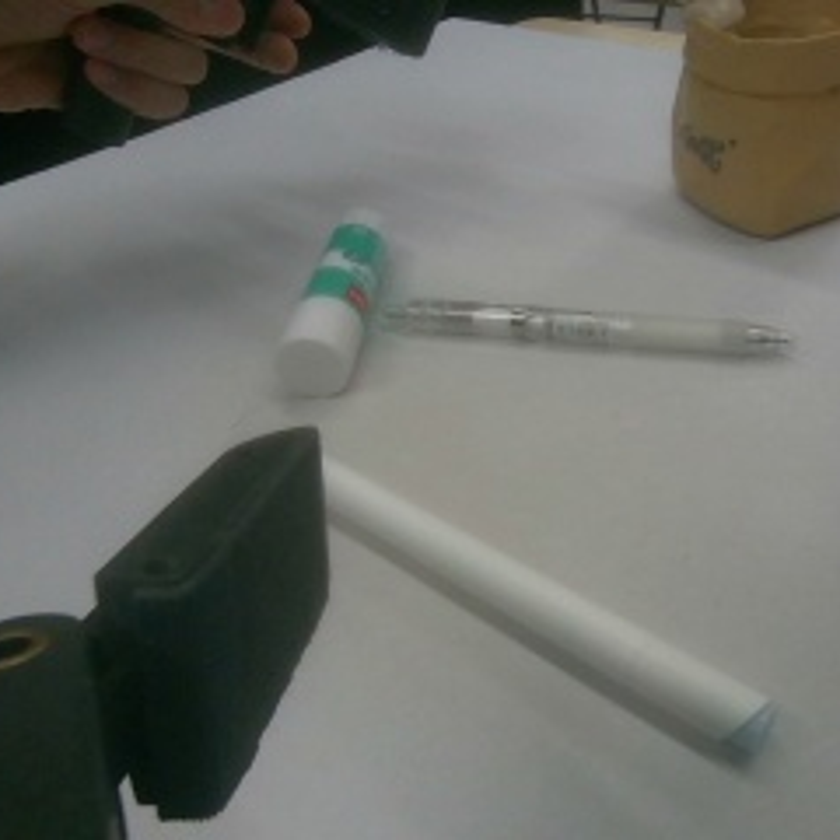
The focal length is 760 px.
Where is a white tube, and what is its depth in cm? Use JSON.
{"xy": [694, 691], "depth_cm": 15.8}
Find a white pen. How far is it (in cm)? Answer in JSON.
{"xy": [719, 337], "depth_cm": 25.5}
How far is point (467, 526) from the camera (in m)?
0.214
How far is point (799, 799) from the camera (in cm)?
15.0
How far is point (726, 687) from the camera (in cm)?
15.7
